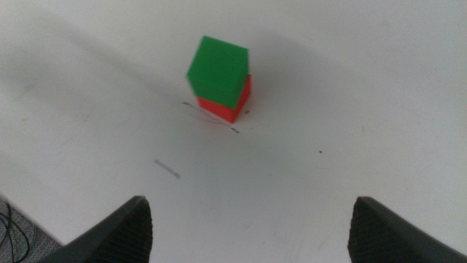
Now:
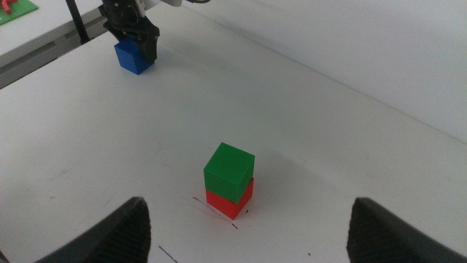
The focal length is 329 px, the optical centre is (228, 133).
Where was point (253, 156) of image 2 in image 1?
[246, 50]
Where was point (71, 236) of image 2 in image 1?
[55, 161]
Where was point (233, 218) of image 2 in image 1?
[232, 121]
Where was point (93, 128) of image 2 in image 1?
[49, 30]
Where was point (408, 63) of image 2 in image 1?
out of view
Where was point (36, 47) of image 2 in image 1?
out of view
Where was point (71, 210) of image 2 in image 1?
[48, 132]
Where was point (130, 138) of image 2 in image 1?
[97, 37]
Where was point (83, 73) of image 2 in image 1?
out of view
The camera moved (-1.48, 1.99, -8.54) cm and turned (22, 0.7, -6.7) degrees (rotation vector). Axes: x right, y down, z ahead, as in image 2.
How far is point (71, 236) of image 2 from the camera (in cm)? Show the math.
In image 1: (55, 161)
Lens distortion: small
Corrected for the turn = (55, 161) rotated by (-22, -0.7, 6.7) degrees = (21, 276)
Disparity in x = 21 − 71 = -50 px
Pixels from centre = 21 − 228 = -207 px
Depth = (focal length × move right − pixels from centre × move ahead) ÷ disparity = (329 × (-1.48) − (-207) × (-8.54)) ÷ (-50) = (-486.92 − 1767.78) ÷ (-50) = -2254.7 ÷ (-50) = 45.1 cm
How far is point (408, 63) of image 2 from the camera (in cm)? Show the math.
In image 1: out of view, so can't triangulate
Depth ≈ 55.9 cm
